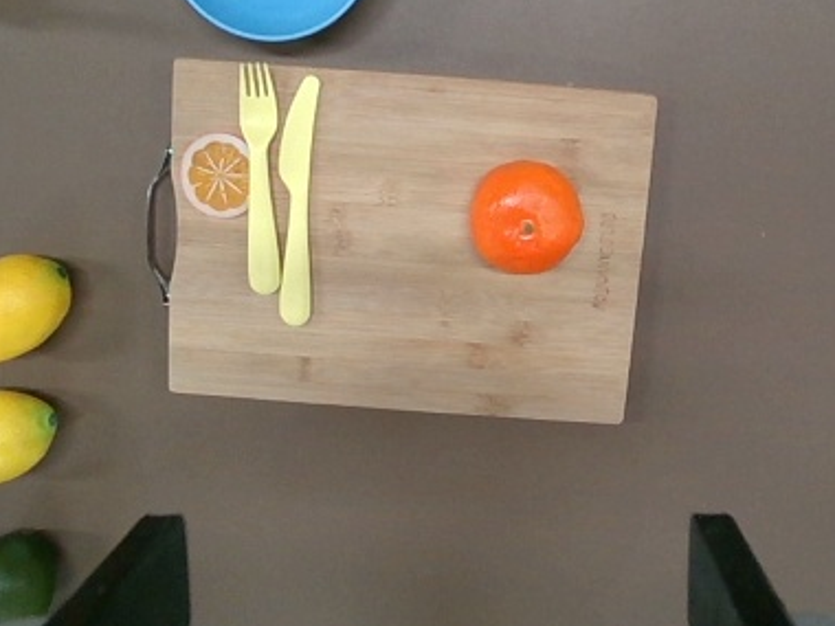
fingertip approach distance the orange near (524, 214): 38 centimeters
